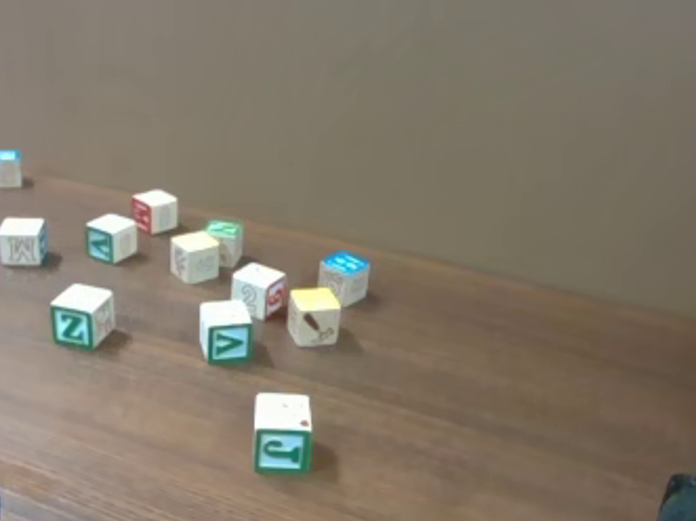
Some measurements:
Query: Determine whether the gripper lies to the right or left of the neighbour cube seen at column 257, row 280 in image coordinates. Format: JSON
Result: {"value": "right"}
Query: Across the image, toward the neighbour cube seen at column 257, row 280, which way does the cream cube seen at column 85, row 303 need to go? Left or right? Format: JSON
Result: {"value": "right"}
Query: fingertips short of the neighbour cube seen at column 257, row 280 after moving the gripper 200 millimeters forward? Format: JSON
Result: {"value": true}
